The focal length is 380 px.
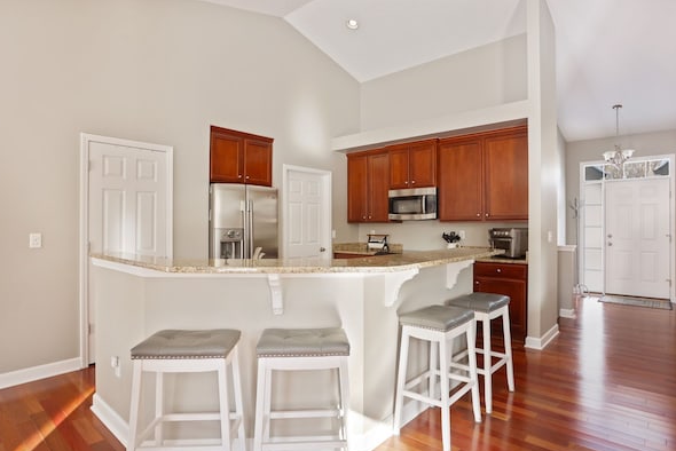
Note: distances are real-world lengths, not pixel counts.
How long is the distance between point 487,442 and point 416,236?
11.4 ft

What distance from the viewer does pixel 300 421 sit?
207 centimetres

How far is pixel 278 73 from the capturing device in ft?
16.0

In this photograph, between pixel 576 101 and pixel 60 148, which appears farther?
pixel 576 101

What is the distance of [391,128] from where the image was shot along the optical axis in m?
5.00

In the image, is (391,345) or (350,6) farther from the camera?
(350,6)

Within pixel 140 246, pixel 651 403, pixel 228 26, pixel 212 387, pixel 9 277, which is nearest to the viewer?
pixel 212 387

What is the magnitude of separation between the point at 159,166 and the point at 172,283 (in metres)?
2.16

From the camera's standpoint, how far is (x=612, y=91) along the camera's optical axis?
500 cm

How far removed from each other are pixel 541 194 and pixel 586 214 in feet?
12.9

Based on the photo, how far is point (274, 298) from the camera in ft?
6.58

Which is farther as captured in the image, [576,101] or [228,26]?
[576,101]

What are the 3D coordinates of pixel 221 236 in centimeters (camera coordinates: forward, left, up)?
(420, 126, -12)

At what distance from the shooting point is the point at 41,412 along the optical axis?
2566mm

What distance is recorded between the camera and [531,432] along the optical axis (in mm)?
2231

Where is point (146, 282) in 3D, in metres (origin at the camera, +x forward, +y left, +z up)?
(2.06, 1.02, -0.30)

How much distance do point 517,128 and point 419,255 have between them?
8.06 feet

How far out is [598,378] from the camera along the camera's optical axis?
9.89ft

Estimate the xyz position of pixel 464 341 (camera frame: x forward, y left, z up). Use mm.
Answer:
(3087, -1032, -946)

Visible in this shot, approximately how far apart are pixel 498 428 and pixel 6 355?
362 centimetres

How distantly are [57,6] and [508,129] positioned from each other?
4348mm

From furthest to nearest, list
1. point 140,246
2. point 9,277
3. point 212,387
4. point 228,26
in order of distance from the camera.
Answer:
1. point 228,26
2. point 140,246
3. point 9,277
4. point 212,387

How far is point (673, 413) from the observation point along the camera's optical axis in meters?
2.43
